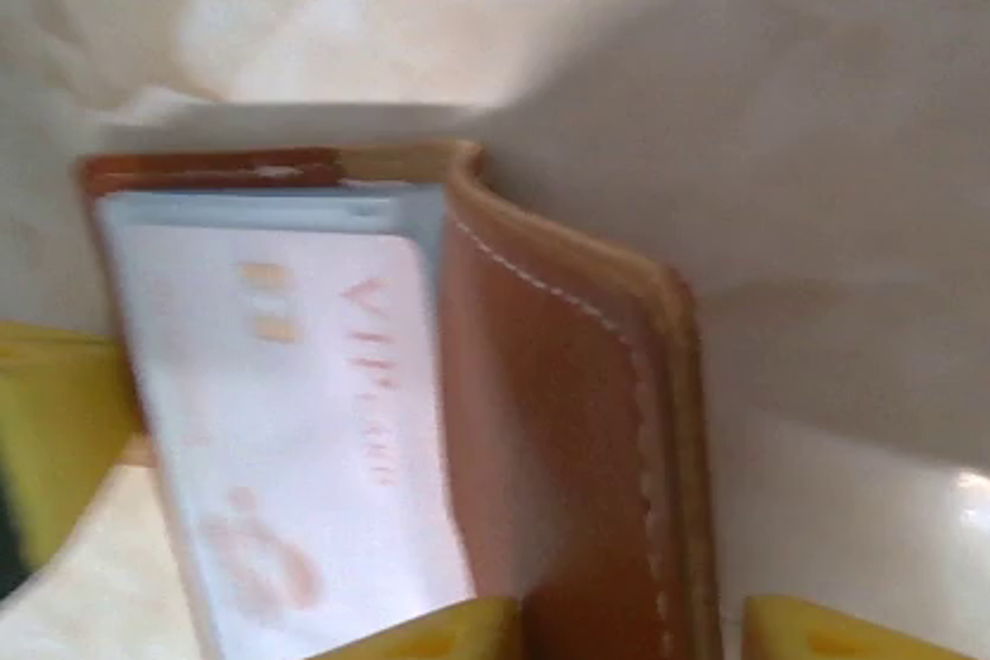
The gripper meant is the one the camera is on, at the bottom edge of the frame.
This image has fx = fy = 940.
the credit card at (297, 421) left or right of hand ... left
the credit card at (297, 421) depth along approach from fingertips (centimeters) ... 5
